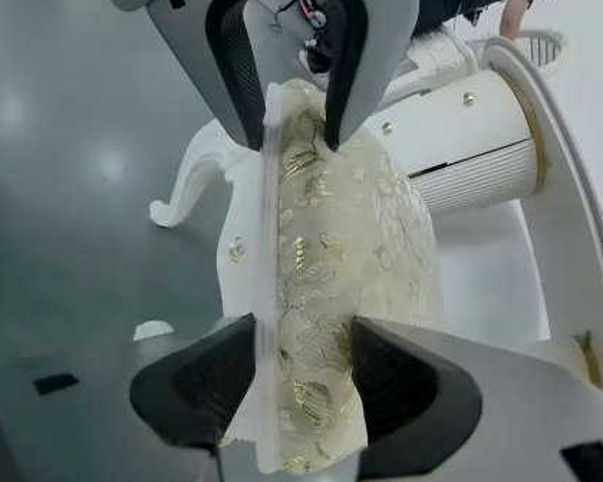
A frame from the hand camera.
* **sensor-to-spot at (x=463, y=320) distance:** 29.2 in
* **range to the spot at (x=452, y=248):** 32.2 in
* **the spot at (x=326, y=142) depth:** 4.3 in
